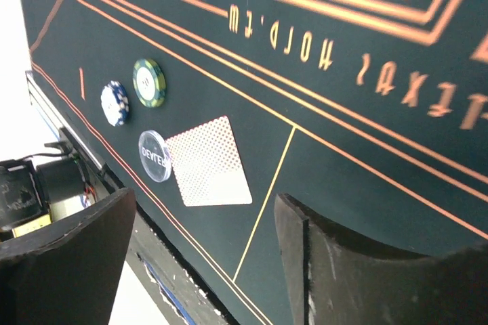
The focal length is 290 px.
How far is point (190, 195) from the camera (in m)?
0.26
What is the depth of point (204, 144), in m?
0.22
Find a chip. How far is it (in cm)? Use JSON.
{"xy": [149, 82], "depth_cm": 24.5}
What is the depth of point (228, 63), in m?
0.18
